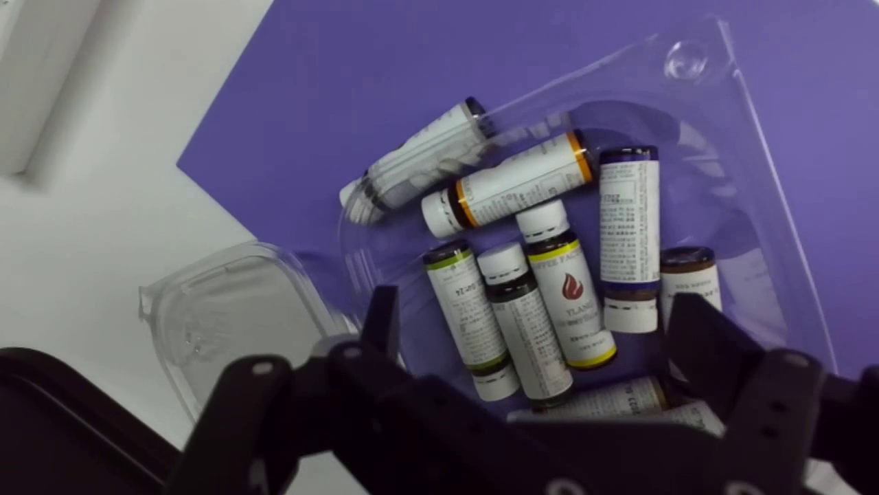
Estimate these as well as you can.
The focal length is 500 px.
> Set the gripper width for the green-banded bottle seen at <468, 309>: how wide is it? A rough figure will do.
I'd estimate 2 cm.
> Where along the depth axis is the green-banded bottle seen at <468, 309>, counting from the camera? A rough figure will do.
I'd say 24 cm.
> What is the maximum extent of the green-banded bottle seen at <468, 309>? A rough figure will do.
8 cm end to end.
> Let me know whether the dark-necked bottle seen at <532, 337> exceeds 4.9 cm in width. Yes or no?
No
> How far is the yellow-banded bottle seen at <566, 296> from me, looking through this camera? A rough figure will do.
22 cm, roughly.
> The dark-necked bottle seen at <532, 337>: how long? A rough figure will do.
That's around 8 cm.
